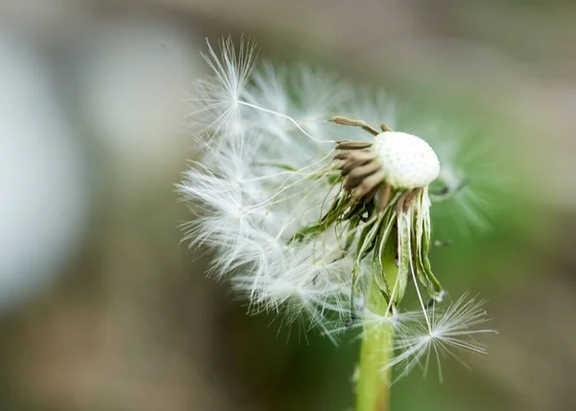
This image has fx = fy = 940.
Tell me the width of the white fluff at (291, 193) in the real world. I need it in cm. around 3.2 cm
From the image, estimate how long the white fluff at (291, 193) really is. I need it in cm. around 4.7 cm
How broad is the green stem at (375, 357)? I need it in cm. around 0.3 cm
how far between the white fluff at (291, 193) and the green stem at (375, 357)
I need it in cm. around 2.7 cm
